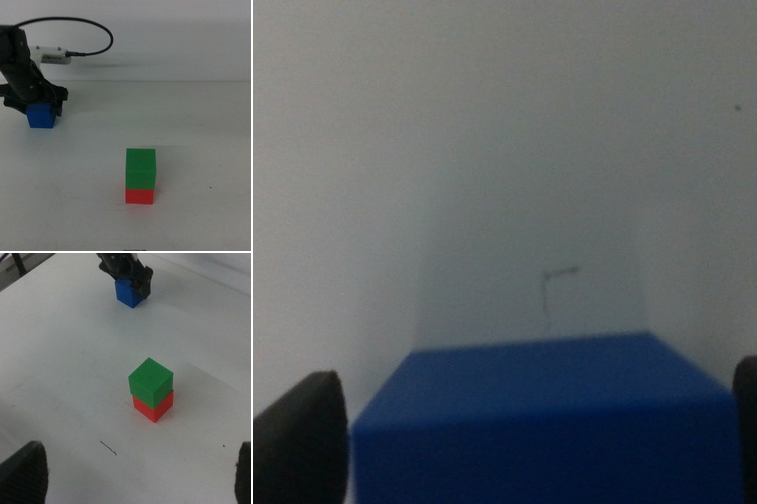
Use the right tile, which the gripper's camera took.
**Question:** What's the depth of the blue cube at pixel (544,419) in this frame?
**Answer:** 103 mm

